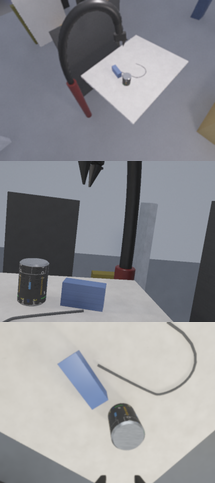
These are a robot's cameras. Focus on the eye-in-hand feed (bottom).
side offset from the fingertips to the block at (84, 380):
7.4 centimetres left.
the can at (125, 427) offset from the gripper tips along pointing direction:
20.6 centimetres.
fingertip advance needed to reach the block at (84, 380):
24.3 centimetres.
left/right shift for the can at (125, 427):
0.7 centimetres right.
